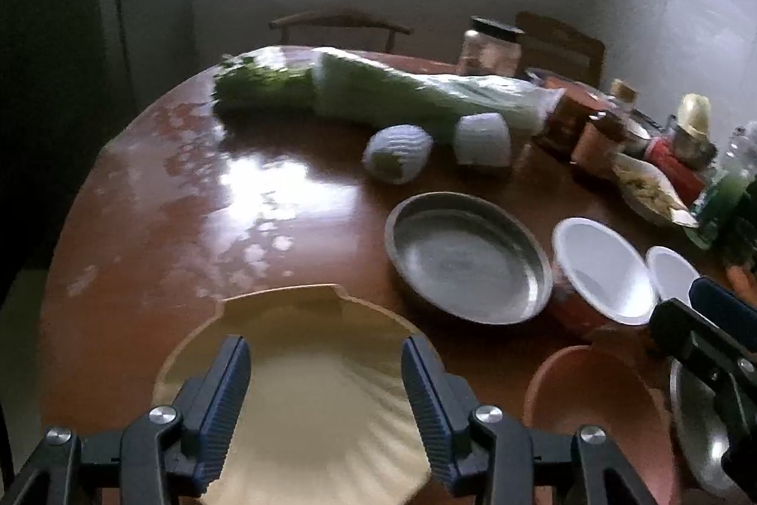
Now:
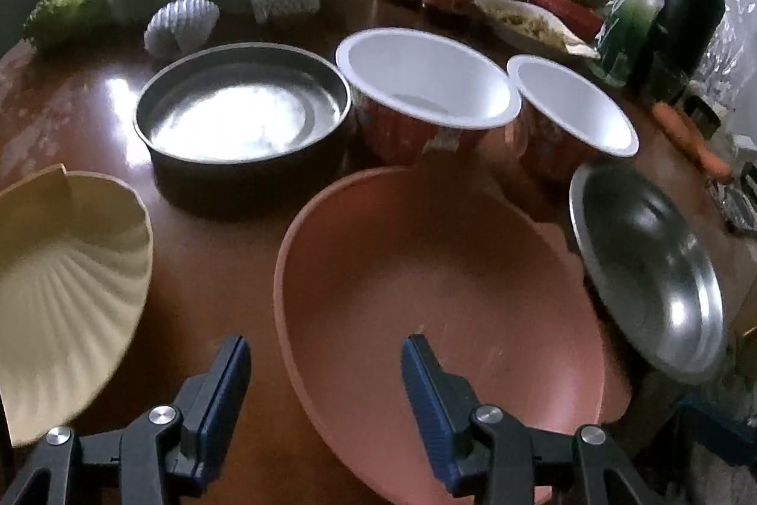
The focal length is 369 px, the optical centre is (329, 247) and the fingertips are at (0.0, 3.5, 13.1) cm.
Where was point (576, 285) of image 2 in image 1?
[667, 433]
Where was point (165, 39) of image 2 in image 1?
[387, 163]
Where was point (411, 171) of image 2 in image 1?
[591, 348]
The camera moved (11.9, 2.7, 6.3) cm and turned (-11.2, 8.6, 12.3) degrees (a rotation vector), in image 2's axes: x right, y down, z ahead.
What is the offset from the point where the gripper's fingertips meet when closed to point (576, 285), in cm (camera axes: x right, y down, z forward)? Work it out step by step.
Match in image 1: (667, 433)
Lens distortion: too large to triangulate
Depth by eye ≈ 14.2 cm
Right of the camera ≈ 11.4 cm
Down from the camera ≈ 1.8 cm
From the fingertips = (right, down, depth) − fingertips = (11.4, 1.8, 14.2) − (0.0, 3.5, 13.1) = (11.4, -1.7, 1.1) cm
Between the fingers? no
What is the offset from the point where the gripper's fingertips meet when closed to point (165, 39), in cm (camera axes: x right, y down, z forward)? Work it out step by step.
Match in image 1: (387, 163)
Lens distortion: too large to triangulate
Depth by eye ≈ 24.5 cm
Right of the camera ≈ -13.4 cm
Down from the camera ≈ -17.0 cm
From the fingertips = (right, down, depth) − fingertips = (-13.4, -17.0, 24.5) − (0.0, 3.5, 13.1) = (-13.4, -20.5, 11.4) cm
Between the fingers? no
